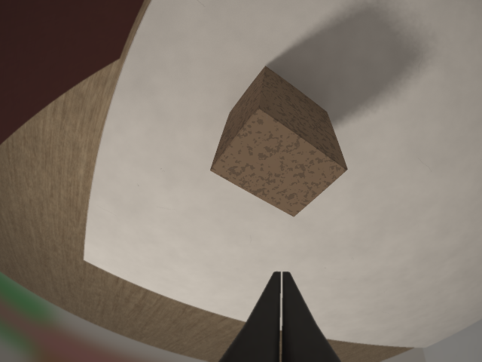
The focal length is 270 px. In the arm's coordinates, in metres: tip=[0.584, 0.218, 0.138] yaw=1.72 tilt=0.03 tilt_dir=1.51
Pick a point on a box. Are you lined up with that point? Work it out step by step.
Box: at (279, 145)
Going straight down, the gripper lands at: (279, 164)
Offset right in the picture ≈ -0.001 m
Offset up in the picture ≈ 0.014 m
Picture right, in the arm's axes = (cos(yaw), sin(yaw)) = (cos(1.72), sin(1.72)) = (-0.149, 0.989)
Picture up, in the arm's axes = (-sin(yaw), cos(yaw)) = (-0.989, -0.149)
Move = offset right × picture right + offset up × picture up = -0.001 × (-0.149, 0.989) + 0.014 × (-0.989, -0.149) = (-0.014, -0.003) m
Goal = tip + move = (0.584, 0.218) + (-0.014, -0.003) = (0.570, 0.215) m
Length of the move = √((-0.014)² + (-0.003)²) = 0.014 m
Lined up (within 0.02 m)? 0.014 < 0.02, so yes
